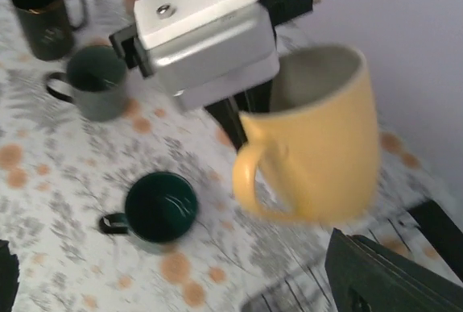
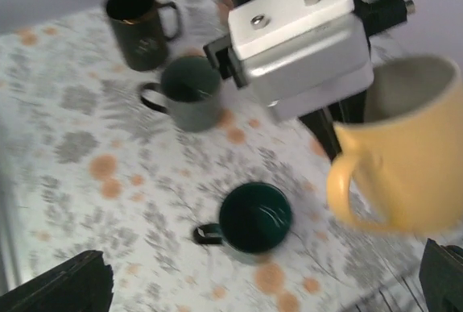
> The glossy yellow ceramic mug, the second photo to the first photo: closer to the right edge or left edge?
left edge
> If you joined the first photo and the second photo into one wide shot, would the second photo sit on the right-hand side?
no
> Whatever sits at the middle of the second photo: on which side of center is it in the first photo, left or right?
left
